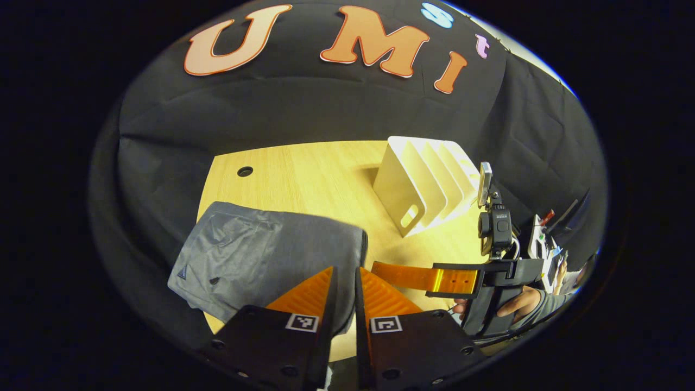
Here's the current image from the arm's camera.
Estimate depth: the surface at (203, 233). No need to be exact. Around 304 mm.
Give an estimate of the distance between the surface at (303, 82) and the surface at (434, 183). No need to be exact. Around 548 mm.
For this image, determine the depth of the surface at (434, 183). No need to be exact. Around 425 mm.
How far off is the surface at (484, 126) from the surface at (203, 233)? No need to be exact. Around 1729 mm.
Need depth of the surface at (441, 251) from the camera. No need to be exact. Around 452 mm.
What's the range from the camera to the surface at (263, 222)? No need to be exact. Around 368 mm.
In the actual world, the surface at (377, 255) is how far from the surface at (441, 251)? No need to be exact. Around 216 mm.
